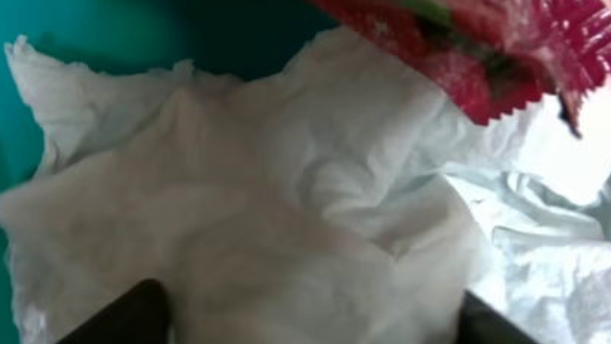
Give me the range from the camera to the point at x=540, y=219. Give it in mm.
Somewhere near 111 mm.
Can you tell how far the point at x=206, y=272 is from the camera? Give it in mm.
Around 90 mm.
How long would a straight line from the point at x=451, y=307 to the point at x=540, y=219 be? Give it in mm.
About 40 mm, straight-line.
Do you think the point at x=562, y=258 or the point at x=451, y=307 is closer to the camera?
Going with the point at x=451, y=307.
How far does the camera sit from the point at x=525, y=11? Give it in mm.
Estimated at 62 mm.
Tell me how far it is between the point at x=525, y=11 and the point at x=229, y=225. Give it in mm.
Roughly 63 mm in a straight line.
